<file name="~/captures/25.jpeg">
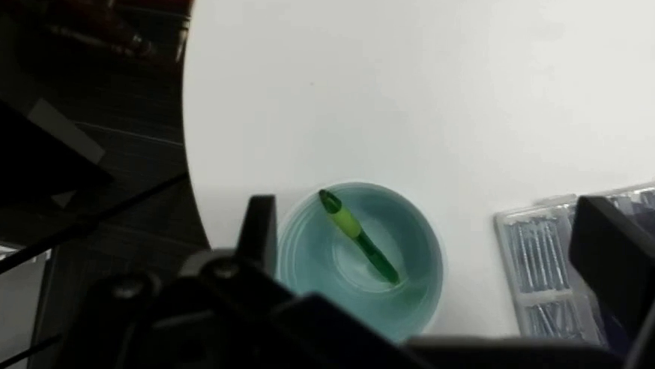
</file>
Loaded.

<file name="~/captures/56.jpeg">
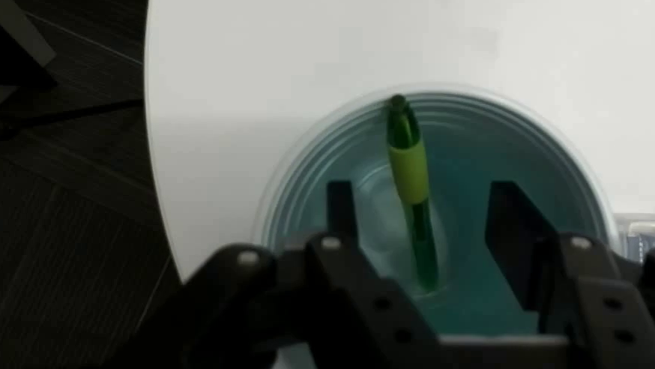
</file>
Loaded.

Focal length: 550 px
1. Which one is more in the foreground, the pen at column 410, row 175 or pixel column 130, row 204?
the pen at column 410, row 175
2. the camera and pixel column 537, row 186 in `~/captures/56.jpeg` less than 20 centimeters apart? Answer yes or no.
yes
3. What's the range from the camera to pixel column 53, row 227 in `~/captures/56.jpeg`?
102.0 centimeters
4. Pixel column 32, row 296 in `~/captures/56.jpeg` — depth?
102.4 centimeters
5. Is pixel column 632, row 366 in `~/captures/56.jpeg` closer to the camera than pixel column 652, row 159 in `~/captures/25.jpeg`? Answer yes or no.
yes
